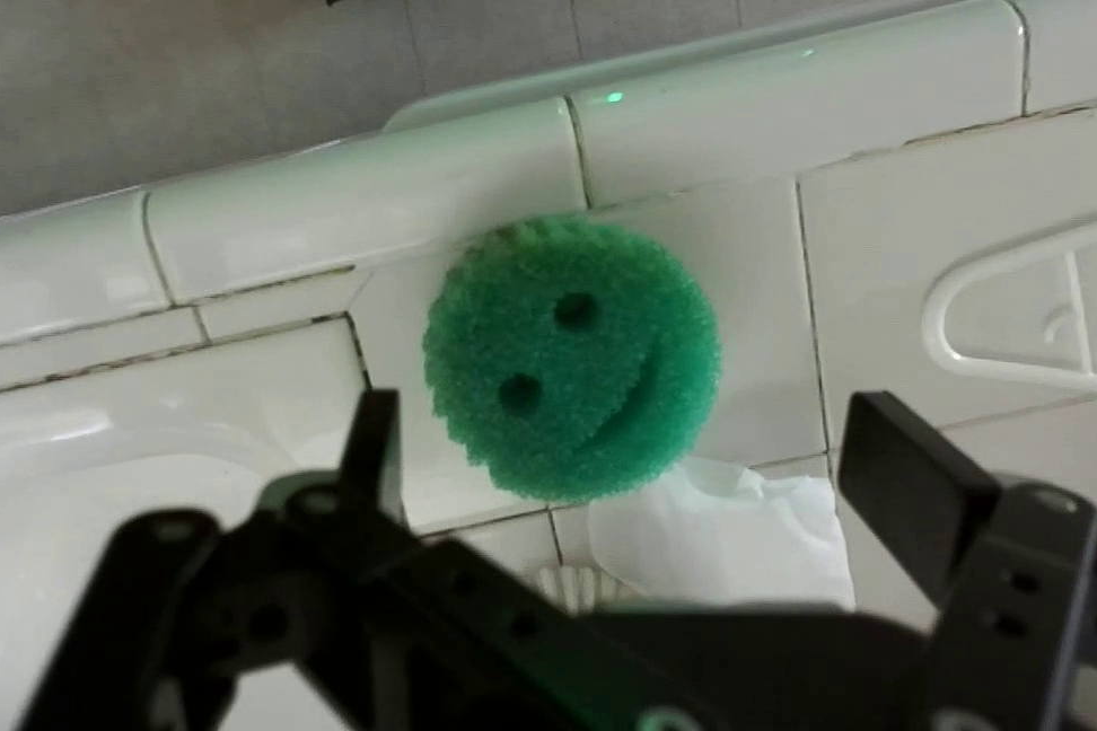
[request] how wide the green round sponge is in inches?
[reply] 3.8 inches.
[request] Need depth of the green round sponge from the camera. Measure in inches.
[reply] 10.6 inches.
